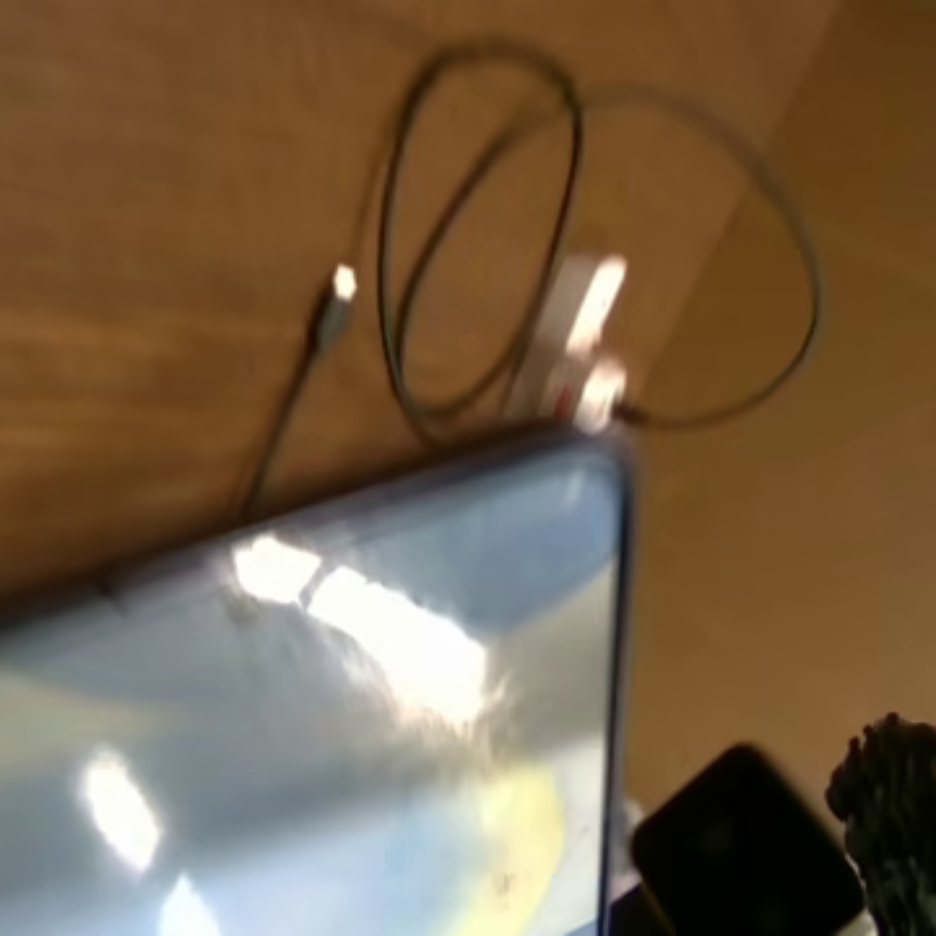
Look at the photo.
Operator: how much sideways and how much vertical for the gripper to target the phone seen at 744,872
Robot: right 7.9cm, then down 8.7cm
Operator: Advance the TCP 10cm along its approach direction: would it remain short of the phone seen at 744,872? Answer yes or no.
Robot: no
